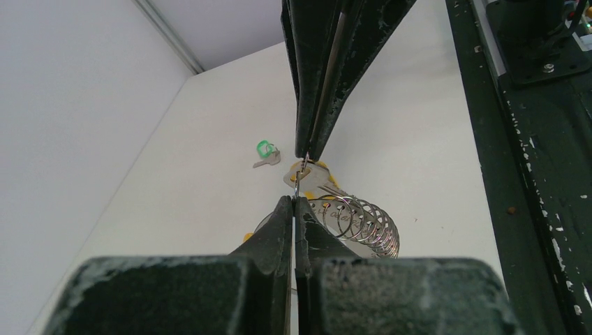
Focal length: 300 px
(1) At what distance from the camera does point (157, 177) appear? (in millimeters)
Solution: 620 mm
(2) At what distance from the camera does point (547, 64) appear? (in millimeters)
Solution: 347 mm
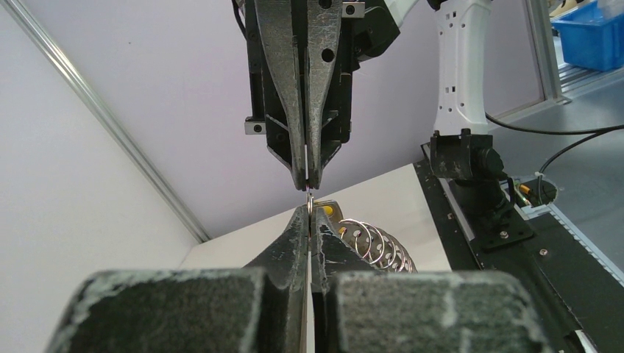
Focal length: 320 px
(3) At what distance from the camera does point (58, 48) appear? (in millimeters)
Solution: 781 mm
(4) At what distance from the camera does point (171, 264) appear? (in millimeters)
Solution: 886 mm
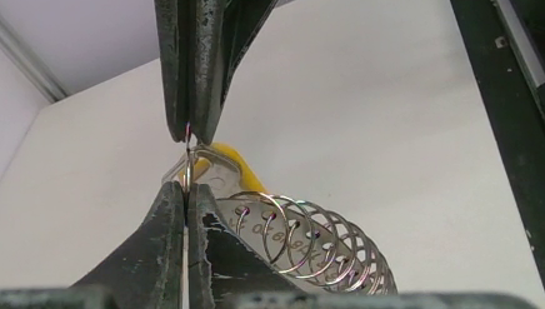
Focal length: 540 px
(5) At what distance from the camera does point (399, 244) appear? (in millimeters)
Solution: 426 mm
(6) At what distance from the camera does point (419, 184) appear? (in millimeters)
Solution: 456 mm
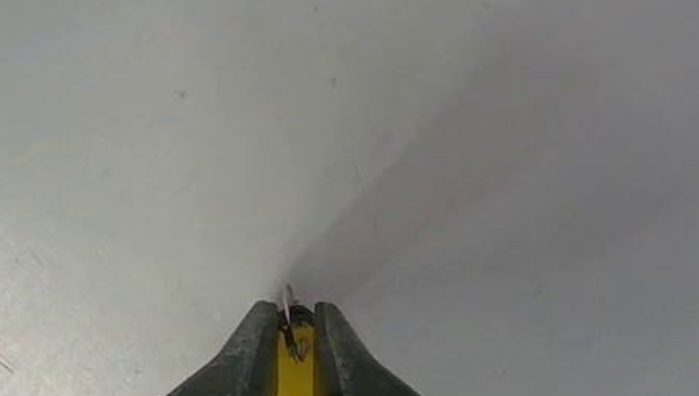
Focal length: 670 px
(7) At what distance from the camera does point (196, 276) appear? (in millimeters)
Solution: 149 mm
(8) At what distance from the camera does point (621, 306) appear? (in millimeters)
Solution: 163 mm
